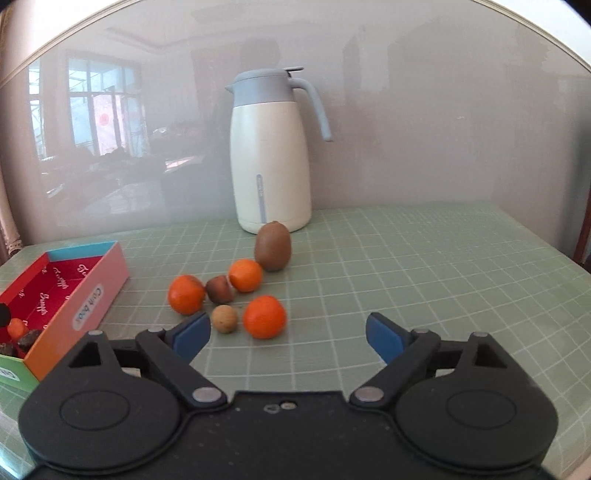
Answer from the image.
1. In terms of distance from the camera, by what margin does point (150, 235) exceed point (236, 164) in mm? Format: JSON
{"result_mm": 71}
2. distance camera point (381, 379)
[mm] Format: JSON
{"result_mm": 61}
3. Point (424, 113) — depth in mm? Format: JSON
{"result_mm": 463}
4. Range to point (234, 37) in mm? Format: JSON
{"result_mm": 397}
5. how far away is point (118, 76) from the camera in this shot
[mm] Format: JSON
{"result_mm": 411}
6. Where along the depth axis is point (366, 96), counting from the camera in mm? Format: JSON
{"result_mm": 454}
7. Not the pixel distance, the real one: how far is point (118, 76) from point (424, 113) in mm? Format: JSON
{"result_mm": 646}
